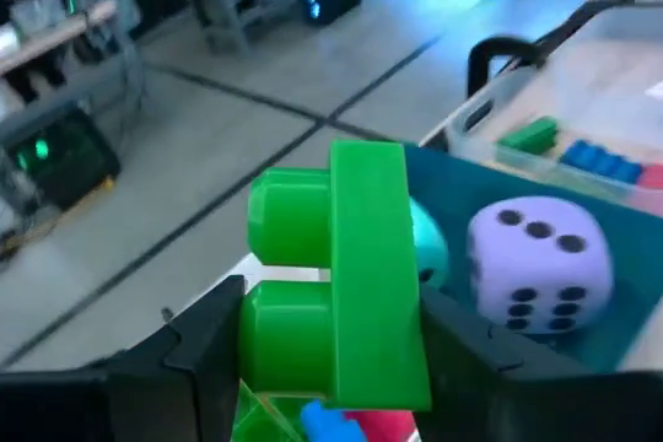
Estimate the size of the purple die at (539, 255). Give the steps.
Physical size ≈ 10.2 cm
Endpoints: (534, 197), (546, 333)
Apparent size = √((546 − 534)² + (333 − 197)²) = 137 px
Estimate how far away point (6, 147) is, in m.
2.308
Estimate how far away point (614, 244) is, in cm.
31.1
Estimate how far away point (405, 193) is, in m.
0.096
